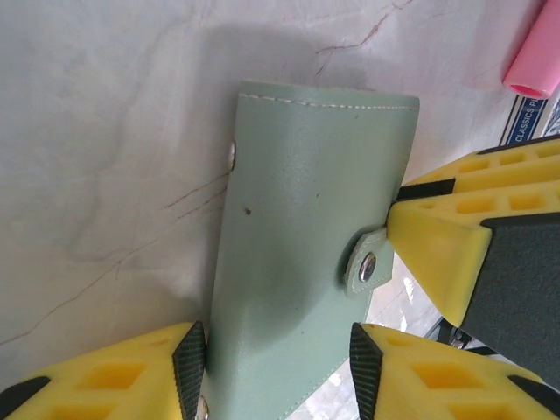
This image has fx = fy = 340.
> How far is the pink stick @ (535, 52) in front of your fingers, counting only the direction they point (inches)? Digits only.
4.3
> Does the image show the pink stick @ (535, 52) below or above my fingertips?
Above.
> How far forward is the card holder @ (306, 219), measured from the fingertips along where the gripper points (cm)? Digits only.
0.5
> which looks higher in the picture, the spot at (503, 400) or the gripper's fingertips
The gripper's fingertips.
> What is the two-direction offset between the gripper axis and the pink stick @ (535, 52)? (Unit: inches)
4.8 to the right and 2.7 up
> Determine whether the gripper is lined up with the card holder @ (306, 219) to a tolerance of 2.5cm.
No.
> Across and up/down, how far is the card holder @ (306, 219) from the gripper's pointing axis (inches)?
0.3 to the right and 1.4 up
